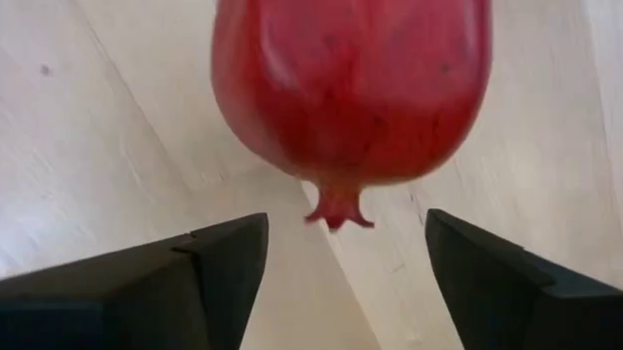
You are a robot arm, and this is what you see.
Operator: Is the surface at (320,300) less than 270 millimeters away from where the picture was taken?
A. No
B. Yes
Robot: B
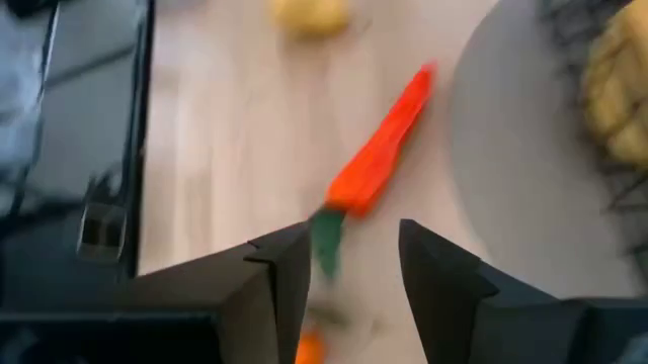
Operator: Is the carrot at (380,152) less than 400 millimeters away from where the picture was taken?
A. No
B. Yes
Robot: B
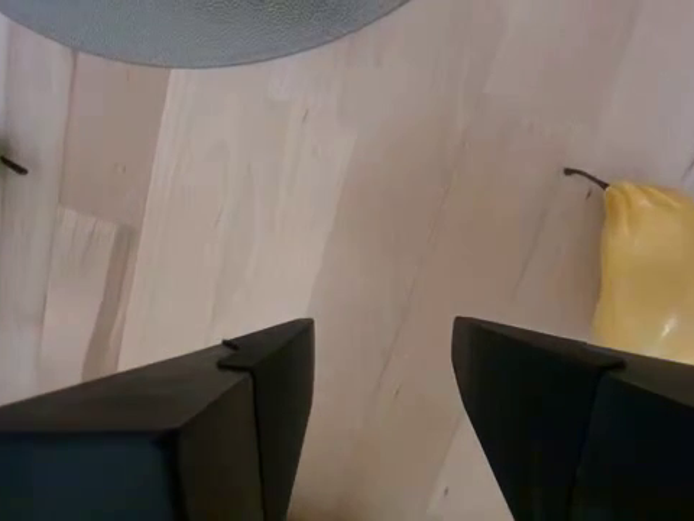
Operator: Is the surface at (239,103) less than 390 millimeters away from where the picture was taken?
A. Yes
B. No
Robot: A
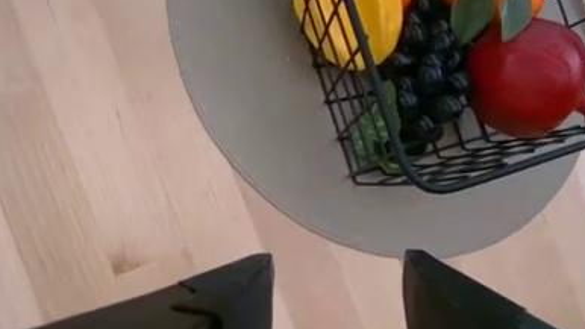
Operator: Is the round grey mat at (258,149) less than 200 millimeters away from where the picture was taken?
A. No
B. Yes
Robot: A
